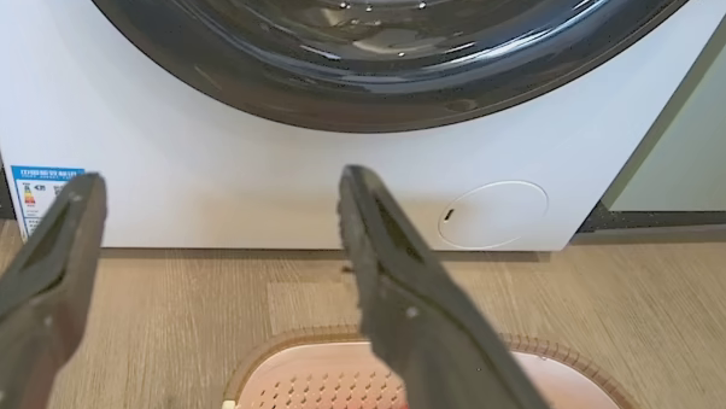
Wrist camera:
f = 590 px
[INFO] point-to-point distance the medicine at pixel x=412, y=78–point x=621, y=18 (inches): Medicine not found
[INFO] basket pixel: x=312, y=390
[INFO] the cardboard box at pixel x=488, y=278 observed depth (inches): Not in this picture
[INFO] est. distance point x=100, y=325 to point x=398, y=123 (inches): 14.0
